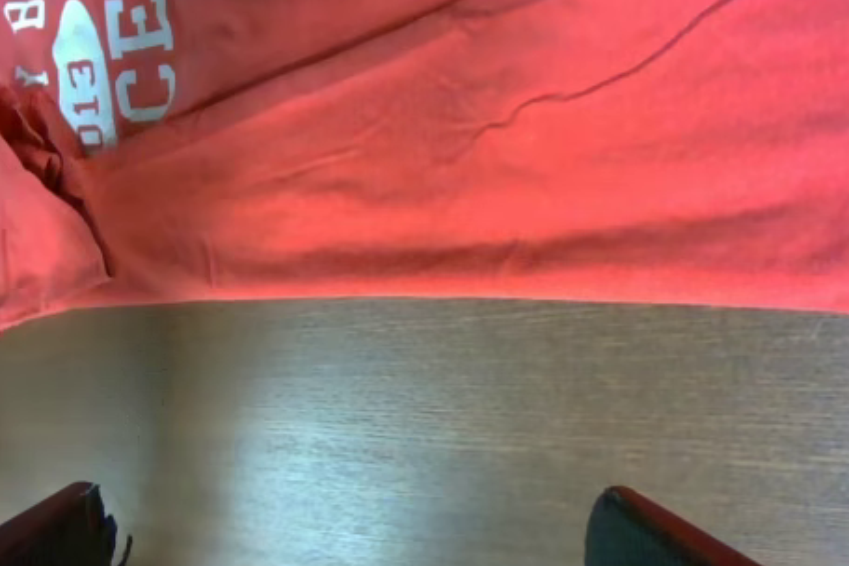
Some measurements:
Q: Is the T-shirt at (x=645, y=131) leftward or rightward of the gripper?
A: right
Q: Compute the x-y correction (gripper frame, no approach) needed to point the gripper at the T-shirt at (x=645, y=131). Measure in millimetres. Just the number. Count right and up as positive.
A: [103, 35]
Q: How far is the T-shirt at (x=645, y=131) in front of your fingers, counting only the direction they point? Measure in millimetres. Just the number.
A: 144
